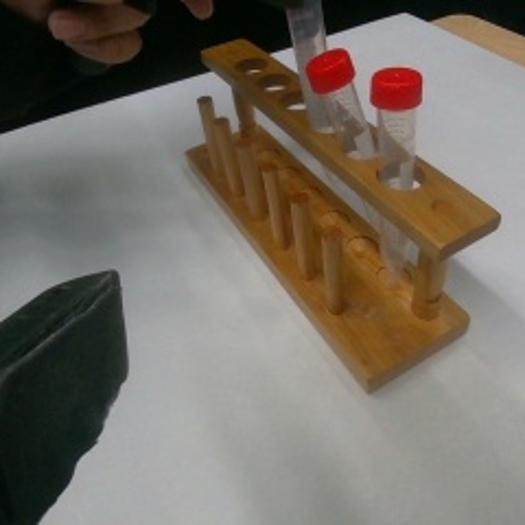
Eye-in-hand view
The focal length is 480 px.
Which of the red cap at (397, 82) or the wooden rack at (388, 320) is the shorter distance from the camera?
The red cap.
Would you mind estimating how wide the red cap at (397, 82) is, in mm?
19 mm.
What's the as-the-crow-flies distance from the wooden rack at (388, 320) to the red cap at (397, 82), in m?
0.120 m.
